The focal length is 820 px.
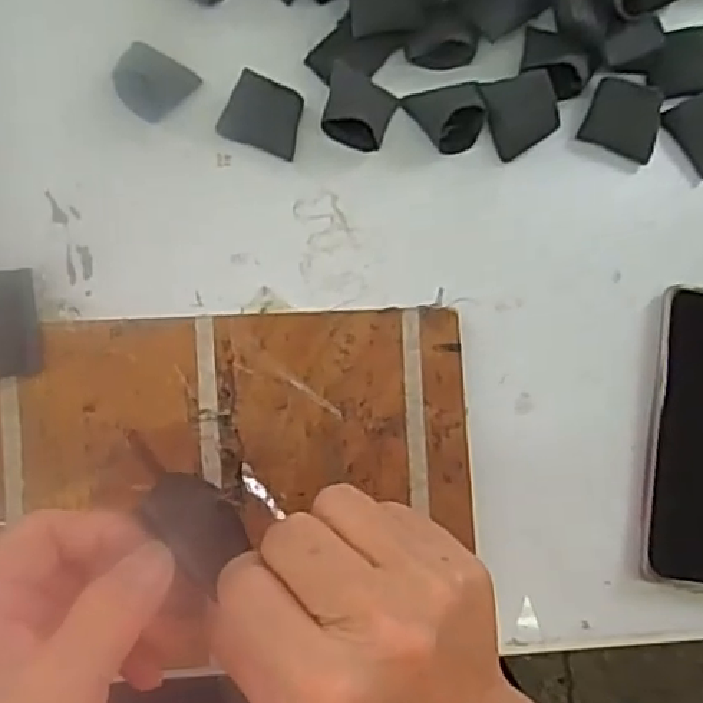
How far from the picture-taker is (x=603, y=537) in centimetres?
45.7

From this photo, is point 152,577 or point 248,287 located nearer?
point 152,577

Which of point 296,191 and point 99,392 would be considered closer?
point 99,392

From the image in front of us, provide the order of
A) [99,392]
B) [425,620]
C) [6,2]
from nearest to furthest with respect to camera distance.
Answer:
[425,620]
[99,392]
[6,2]

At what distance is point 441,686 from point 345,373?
232 mm

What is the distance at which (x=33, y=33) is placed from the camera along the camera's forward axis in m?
0.452

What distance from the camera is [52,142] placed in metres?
0.439

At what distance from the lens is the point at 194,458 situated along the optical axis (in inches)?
16.09

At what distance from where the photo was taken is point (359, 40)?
18.21 inches

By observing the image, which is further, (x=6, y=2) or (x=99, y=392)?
(x=6, y=2)

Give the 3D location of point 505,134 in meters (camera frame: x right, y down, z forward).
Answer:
(0.082, -0.117, 0.480)

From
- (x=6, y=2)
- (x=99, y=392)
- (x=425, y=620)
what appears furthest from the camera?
(x=6, y=2)

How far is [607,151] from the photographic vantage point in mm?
498

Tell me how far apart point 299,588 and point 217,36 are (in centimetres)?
34.5

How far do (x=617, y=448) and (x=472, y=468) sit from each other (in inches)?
3.38

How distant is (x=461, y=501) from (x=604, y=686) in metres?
0.939

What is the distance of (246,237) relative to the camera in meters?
0.453

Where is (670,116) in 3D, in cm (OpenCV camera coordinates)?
(17.6, -12.9, 50.4)

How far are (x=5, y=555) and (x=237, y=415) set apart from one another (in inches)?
7.83

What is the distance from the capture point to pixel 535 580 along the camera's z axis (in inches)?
17.51

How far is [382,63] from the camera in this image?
47.7 centimetres

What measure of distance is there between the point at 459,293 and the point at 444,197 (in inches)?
2.21

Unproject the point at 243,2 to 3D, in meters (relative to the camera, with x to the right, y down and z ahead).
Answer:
(-0.062, -0.191, 0.471)
